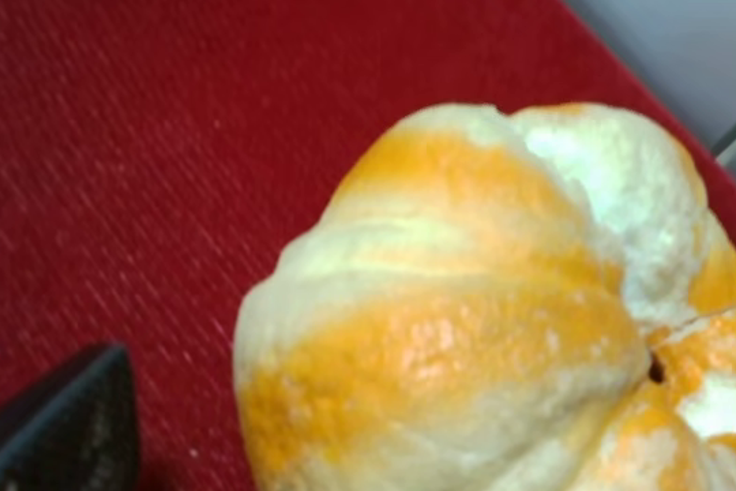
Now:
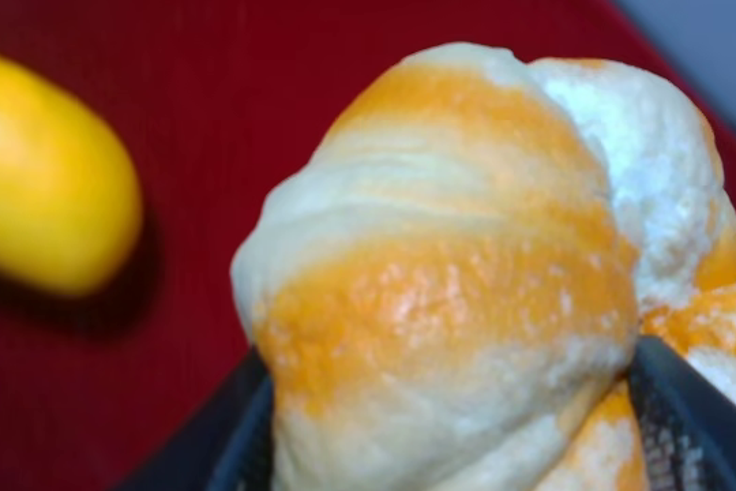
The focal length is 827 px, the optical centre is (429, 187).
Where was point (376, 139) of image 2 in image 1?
moved
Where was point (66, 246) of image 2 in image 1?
out of view
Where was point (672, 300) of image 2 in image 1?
moved
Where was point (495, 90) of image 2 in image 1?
moved
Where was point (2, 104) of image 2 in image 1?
out of view
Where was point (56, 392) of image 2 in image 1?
out of view
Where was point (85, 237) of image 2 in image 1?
out of view
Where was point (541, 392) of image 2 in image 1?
moved
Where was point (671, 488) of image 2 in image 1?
on the gripper
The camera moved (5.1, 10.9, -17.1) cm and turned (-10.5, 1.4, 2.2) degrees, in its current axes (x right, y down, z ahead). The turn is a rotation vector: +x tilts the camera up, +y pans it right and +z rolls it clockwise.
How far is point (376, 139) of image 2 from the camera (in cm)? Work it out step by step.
In image 1: it moved, so can't triangulate
Depth ≈ 10.2 cm
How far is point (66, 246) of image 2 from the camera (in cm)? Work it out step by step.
In image 1: out of view, so can't triangulate
Depth ≈ 23.6 cm
